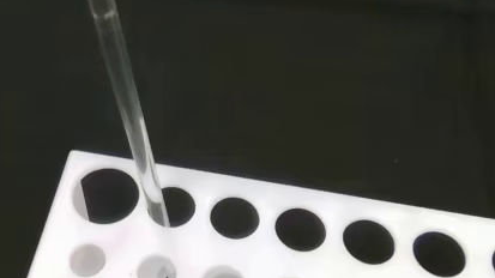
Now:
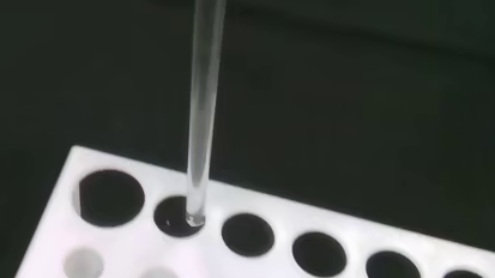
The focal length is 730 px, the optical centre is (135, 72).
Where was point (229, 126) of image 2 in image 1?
[217, 105]
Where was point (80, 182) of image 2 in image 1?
[81, 183]
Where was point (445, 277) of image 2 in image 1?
[416, 240]
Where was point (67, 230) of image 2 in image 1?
[71, 230]
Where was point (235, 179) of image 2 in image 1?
[226, 156]
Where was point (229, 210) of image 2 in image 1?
[216, 196]
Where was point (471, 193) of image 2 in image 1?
[448, 148]
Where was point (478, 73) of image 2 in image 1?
[451, 30]
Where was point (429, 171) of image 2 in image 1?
[408, 131]
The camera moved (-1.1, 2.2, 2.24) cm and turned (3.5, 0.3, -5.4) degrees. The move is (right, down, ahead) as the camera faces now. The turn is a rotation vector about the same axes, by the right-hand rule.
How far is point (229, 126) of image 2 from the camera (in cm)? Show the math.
In image 1: (217, 105)
Lens distortion: small
Corrected for the turn = (217, 105) rotated by (-3.5, -0.3, 5.4) degrees = (208, 157)
Disparity in y = 157 − 126 = 31 px
Pixels from centre = 157 − 72 = 85 px
Depth = (focal length × move down − pixels from centre × move ahead) ÷ disparity = (730 × 2.2 − 85 × 2.24) ÷ 31 = (1606 − 190.4) ÷ 31 = 1415.6 ÷ 31 = 45.7 cm
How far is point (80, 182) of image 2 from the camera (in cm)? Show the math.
In image 1: (81, 183)
Lens distortion: small
Corrected for the turn = (81, 183) rotated by (-3.5, -0.3, 5.4) degrees = (64, 223)
Disparity in y = 223 − 182 = 41 px
Pixels from centre = 223 − 72 = 151 px
Depth = (focal length × move down − pixels from centre × move ahead) ÷ disparity = (730 × 2.2 − 151 × 2.24) ÷ 41 = (1606 − 338.24) ÷ 41 = 1267.76 ÷ 41 = 30.9 cm
